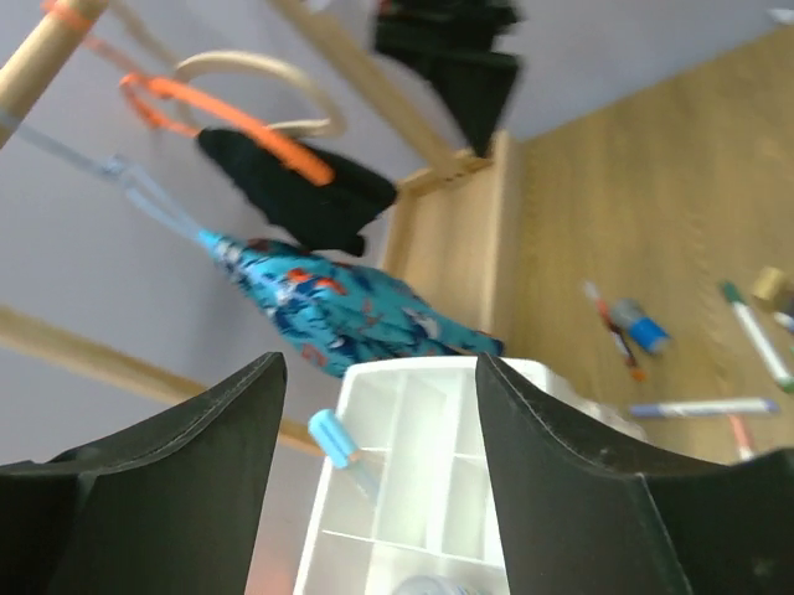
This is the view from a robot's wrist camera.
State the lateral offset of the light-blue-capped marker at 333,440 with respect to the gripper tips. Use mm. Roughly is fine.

left 44mm

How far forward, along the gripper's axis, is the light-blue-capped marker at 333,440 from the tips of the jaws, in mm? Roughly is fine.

75mm

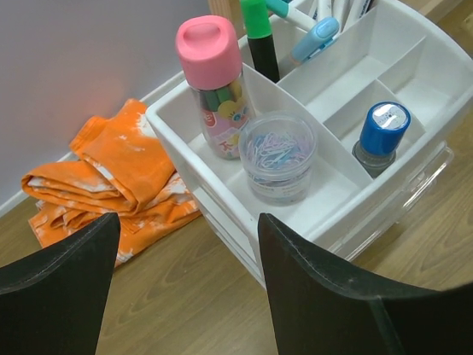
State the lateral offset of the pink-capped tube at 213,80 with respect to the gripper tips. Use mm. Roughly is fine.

right 14mm

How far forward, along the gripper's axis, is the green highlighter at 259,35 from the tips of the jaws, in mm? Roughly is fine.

194mm

